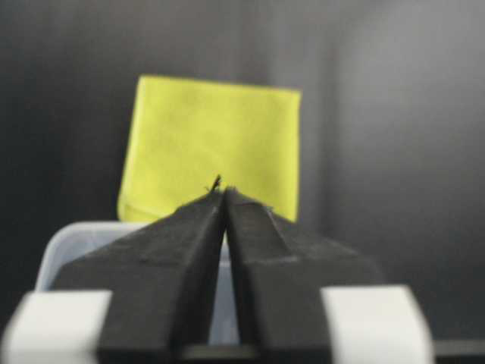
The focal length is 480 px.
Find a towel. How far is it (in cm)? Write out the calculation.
Location: (213, 145)
Opposite edges: (127, 148), (299, 151)
Size in pixels = sqrt((299 - 127)^2 + (151 - 148)^2) = 172 px
Real size ≈ 15.2 cm
Depth = focal length * real size / size in pixels = 480 * 15.2 / 172 = 42.4 cm
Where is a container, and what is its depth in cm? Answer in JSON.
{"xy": [69, 243], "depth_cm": 35.4}
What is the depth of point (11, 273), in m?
0.389
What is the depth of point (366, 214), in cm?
40.8
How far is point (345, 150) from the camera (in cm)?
43.2
